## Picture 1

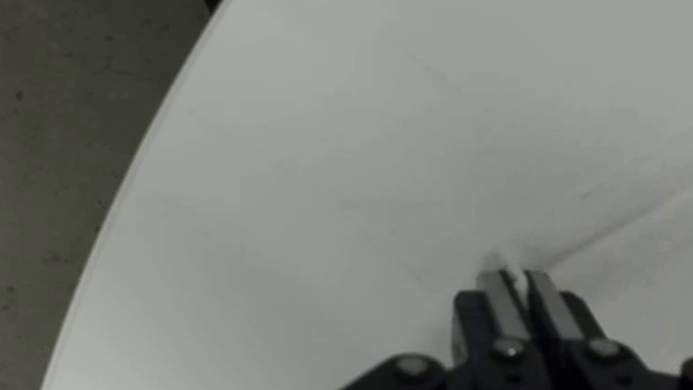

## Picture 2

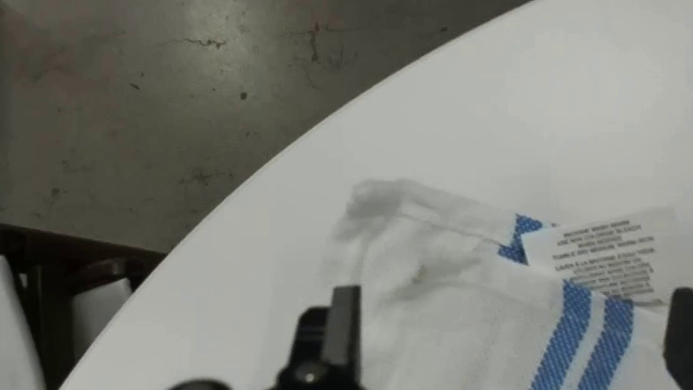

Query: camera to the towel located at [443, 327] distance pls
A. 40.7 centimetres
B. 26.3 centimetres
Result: B
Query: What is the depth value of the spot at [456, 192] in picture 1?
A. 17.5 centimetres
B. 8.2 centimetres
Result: A
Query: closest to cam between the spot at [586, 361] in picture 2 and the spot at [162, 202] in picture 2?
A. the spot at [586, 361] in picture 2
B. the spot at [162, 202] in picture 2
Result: A
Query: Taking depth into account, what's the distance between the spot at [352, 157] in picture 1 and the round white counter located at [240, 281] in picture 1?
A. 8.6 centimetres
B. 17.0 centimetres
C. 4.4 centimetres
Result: C
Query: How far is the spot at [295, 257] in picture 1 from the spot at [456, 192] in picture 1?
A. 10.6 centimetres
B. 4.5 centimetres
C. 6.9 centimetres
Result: B
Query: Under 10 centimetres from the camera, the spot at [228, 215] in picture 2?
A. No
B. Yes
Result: A
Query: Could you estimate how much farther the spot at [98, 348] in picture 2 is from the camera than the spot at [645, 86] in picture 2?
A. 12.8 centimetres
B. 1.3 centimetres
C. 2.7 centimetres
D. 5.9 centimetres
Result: D
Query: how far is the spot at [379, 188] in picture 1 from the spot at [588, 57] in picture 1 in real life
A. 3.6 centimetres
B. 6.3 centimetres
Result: B
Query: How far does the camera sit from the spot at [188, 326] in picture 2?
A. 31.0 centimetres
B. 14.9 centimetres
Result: A
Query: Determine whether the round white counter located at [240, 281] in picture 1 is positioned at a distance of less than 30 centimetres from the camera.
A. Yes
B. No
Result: A
